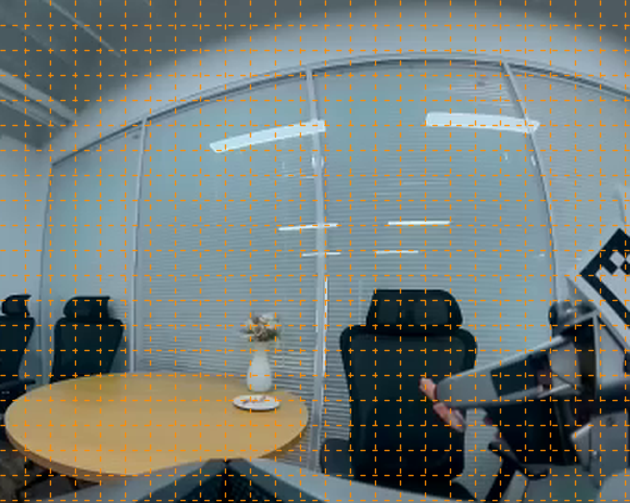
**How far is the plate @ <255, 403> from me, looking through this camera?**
Estimated at 0.81 metres.

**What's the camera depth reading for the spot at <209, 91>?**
1.60 metres from the camera.

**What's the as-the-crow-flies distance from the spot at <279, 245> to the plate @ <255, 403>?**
~0.77 metres

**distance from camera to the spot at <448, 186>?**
Looks like 1.34 metres.

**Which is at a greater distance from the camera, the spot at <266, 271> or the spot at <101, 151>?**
the spot at <101, 151>

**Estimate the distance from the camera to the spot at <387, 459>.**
Estimated at 0.88 metres.

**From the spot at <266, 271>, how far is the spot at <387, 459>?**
Just about 0.95 metres.

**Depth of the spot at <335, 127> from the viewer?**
Somewhere near 1.47 metres.

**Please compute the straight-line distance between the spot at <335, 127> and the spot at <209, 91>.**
0.81 metres or so.

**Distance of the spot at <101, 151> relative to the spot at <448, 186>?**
Just about 2.21 metres.

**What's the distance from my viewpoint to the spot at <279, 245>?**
It's about 1.38 metres away.

